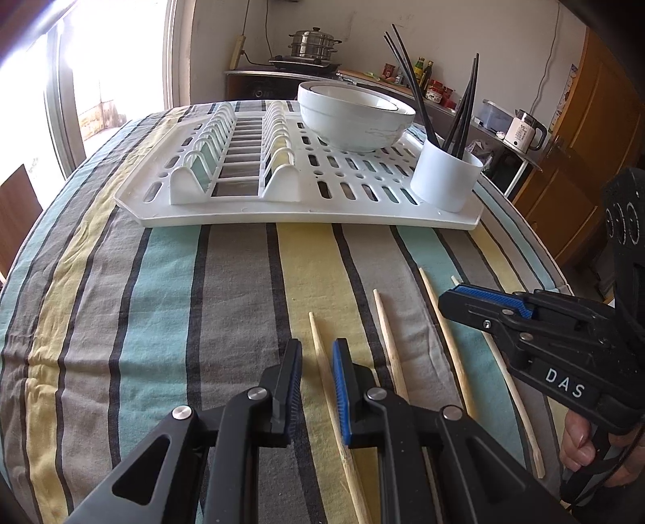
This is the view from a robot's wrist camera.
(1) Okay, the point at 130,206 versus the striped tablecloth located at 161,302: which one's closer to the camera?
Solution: the striped tablecloth located at 161,302
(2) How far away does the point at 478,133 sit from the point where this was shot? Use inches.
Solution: 43.1 inches
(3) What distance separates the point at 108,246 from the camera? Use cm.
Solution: 14.7 centimetres
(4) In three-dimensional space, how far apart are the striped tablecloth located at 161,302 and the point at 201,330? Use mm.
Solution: 35 millimetres
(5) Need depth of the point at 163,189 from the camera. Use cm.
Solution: 18.0 centimetres
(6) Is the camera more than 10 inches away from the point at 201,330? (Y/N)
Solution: N
